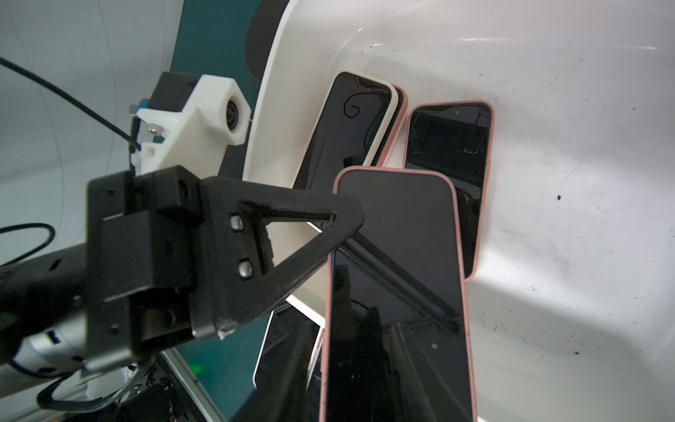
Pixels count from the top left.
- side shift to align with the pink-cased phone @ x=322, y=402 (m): left 0.008
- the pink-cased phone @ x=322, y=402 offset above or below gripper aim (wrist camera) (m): down 0.005
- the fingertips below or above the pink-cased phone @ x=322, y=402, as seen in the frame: above
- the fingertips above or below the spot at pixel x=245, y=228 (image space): below
